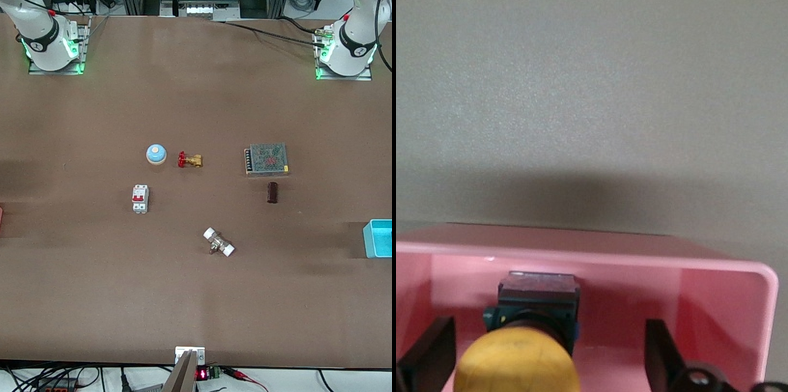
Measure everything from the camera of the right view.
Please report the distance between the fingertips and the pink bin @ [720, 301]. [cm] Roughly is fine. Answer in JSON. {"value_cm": 7}
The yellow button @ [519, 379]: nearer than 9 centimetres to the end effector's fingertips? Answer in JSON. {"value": true}
